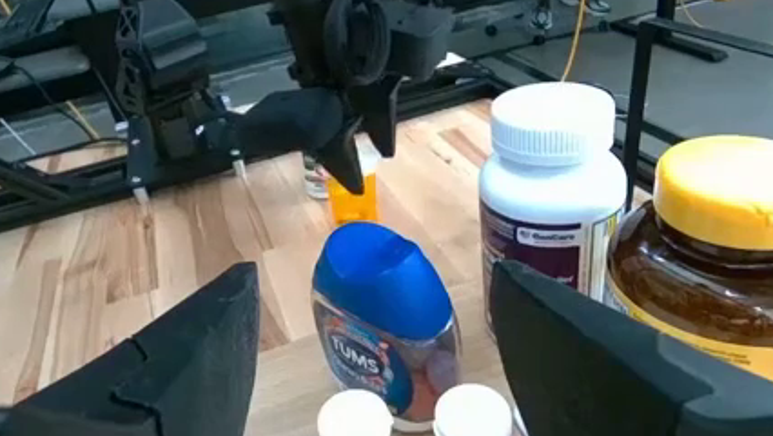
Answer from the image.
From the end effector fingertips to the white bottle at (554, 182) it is six inches.
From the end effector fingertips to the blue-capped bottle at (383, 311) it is five inches.
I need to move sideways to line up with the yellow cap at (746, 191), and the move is four inches right.
